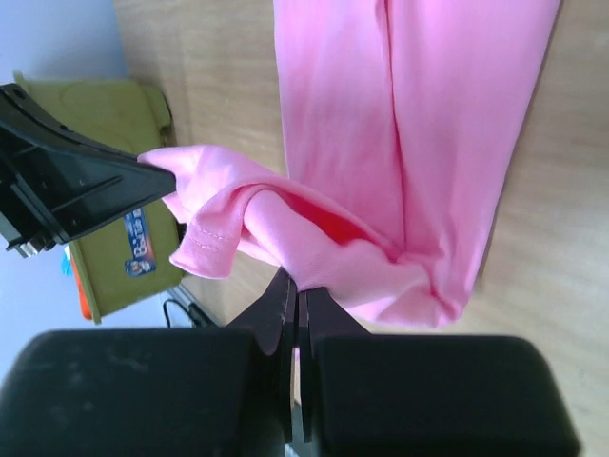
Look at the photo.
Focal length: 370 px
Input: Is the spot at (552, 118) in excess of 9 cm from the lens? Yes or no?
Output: yes
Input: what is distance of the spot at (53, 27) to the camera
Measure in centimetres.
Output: The camera is 61.2 cm from the spot at (53, 27).
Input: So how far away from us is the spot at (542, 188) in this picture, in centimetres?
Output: Somewhere near 19.4 cm.
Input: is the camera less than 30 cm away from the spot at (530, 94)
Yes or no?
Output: yes
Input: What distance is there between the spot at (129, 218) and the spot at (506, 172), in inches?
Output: Roughly 19.5 in.
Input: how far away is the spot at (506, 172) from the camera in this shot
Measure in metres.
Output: About 0.206 m.
